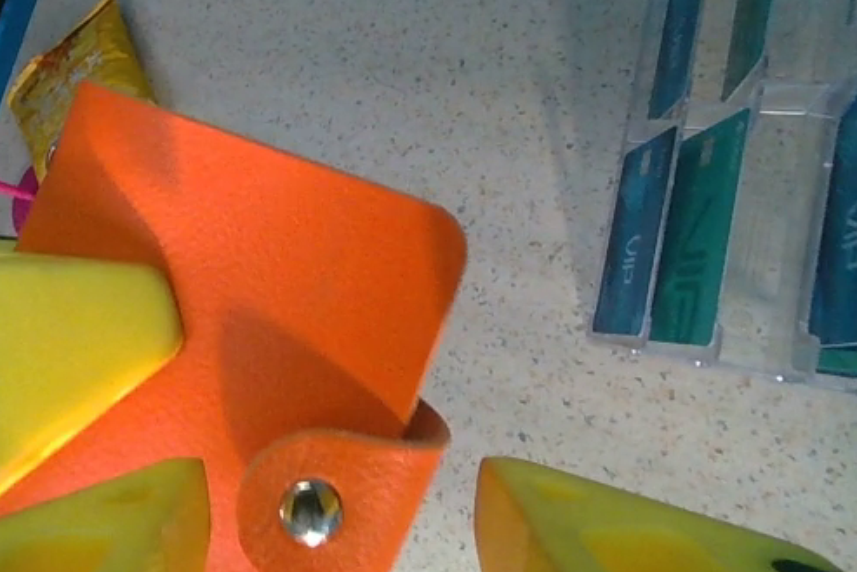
Prompt: Taking the gripper as zero, is the credit cards near [685, 251]'s sideways error toward the camera's left or right?
Response: Right.

Prompt: Suppose the left side of the image were blacked out. Would the credit cards near [685, 251] be hidden?
Response: No.

